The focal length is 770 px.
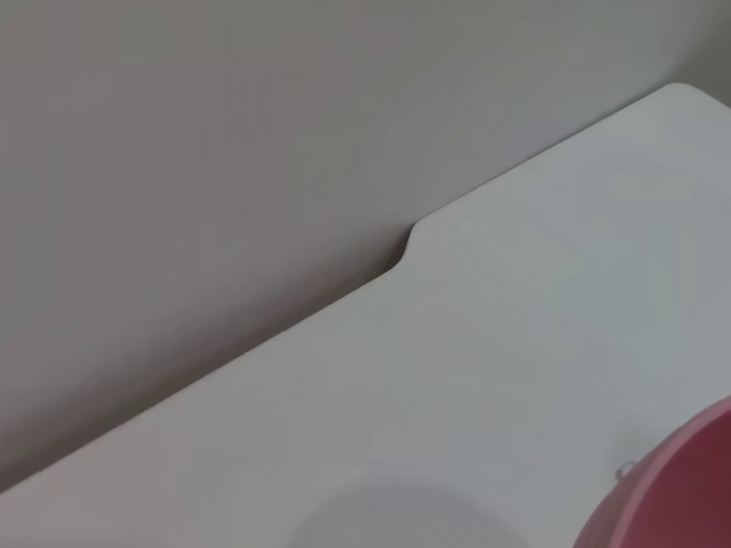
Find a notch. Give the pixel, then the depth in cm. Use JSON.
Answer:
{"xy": [406, 249], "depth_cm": 53.6}

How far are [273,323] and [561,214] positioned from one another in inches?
9.41

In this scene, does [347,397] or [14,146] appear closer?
[14,146]

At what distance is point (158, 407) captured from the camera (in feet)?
1.37

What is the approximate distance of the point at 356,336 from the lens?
1.552 ft

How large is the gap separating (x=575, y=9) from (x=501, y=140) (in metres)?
0.10

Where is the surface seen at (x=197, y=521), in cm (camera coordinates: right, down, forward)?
(-8.1, 12.0, 37.4)

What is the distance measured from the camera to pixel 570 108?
628mm

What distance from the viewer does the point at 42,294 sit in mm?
339

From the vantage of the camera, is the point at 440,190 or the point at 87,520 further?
the point at 440,190

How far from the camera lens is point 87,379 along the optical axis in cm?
40.1

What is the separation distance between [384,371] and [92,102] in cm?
23.5

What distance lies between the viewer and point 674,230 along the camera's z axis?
0.60 metres

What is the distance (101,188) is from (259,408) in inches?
6.26

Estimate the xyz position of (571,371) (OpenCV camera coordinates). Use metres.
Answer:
(0.128, 0.061, 0.484)

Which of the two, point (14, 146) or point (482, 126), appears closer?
point (14, 146)

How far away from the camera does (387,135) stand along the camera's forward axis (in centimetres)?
45.5

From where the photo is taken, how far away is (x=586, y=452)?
44.4 centimetres
